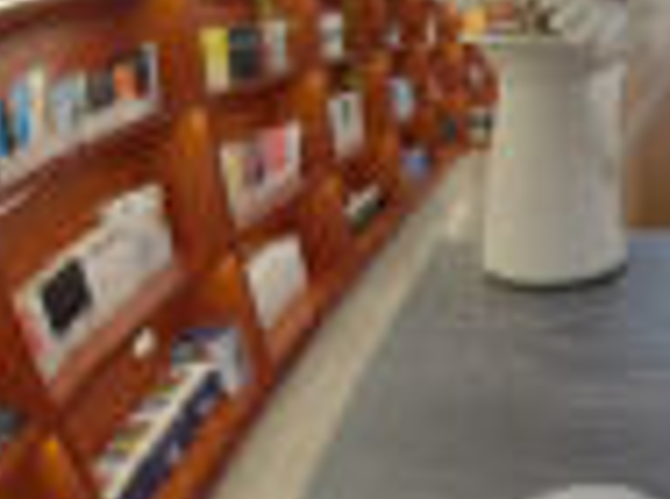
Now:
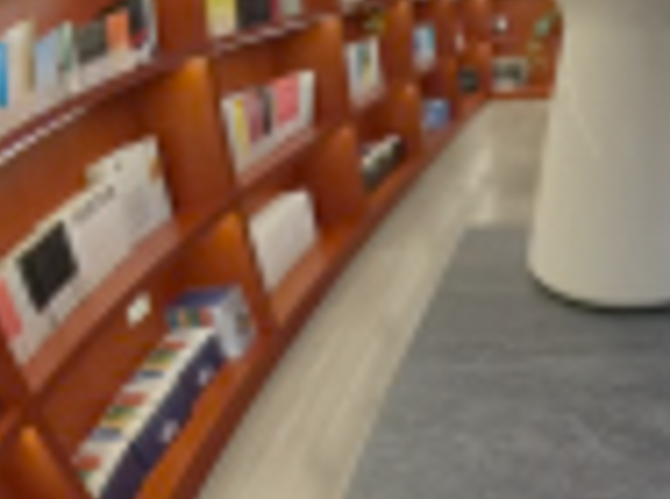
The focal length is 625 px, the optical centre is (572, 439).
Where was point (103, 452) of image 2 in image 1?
[114, 471]
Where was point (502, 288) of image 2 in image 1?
[456, 280]
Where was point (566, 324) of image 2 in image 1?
[507, 298]
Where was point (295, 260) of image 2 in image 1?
[288, 301]
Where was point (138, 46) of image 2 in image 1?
[142, 97]
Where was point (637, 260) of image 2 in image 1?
[556, 249]
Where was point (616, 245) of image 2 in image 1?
[541, 240]
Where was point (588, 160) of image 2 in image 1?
[518, 180]
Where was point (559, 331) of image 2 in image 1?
[502, 303]
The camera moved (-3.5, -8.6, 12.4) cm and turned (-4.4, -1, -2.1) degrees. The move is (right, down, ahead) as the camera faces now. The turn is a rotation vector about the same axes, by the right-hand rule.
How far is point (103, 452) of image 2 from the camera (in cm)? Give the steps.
Same point in image 1: (114, 471)
Lens distortion: too large to triangulate
Depth by eye: about 111.8 cm
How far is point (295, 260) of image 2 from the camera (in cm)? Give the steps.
Same point in image 1: (288, 301)
Lens distortion: too large to triangulate
Depth by eye: about 195.6 cm
